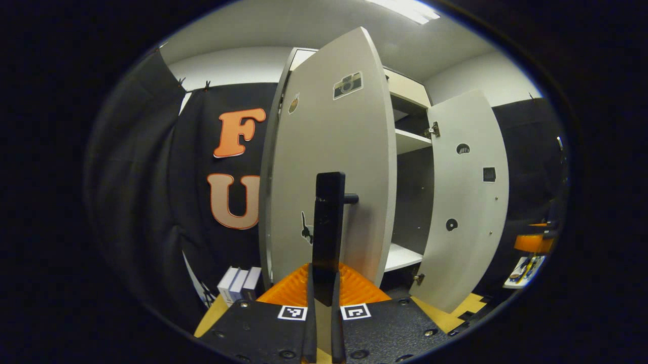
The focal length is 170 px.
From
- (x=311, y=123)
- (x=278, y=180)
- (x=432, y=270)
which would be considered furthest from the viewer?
(x=432, y=270)

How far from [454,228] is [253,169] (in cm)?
80.4

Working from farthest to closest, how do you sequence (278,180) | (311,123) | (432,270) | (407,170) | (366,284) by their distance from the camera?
(407,170) > (432,270) > (278,180) > (311,123) > (366,284)

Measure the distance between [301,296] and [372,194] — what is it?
99mm

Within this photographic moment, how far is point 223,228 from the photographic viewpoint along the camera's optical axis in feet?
2.13

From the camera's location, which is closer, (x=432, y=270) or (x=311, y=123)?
(x=311, y=123)

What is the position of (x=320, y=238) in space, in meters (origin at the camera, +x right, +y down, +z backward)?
(-0.002, 0.048, -0.114)

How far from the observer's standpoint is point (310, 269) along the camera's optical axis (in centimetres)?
11.5

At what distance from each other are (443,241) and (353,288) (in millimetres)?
422

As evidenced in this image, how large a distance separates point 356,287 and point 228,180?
0.75 meters

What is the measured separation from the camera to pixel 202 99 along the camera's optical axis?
645 mm

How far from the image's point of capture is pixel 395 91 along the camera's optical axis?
1.137 ft

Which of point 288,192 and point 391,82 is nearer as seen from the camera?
point 288,192

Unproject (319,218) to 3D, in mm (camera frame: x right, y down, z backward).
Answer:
(-4, 31, -117)

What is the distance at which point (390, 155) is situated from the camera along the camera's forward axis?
11.2cm

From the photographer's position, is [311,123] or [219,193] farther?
[219,193]

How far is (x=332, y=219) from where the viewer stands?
10.9cm

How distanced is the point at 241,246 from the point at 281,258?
0.59 metres

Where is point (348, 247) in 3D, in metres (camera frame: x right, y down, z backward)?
(0.022, 0.067, -0.134)

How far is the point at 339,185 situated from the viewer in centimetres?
10.9

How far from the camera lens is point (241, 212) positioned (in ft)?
2.19

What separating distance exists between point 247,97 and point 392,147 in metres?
0.93

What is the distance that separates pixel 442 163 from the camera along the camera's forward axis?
384 mm
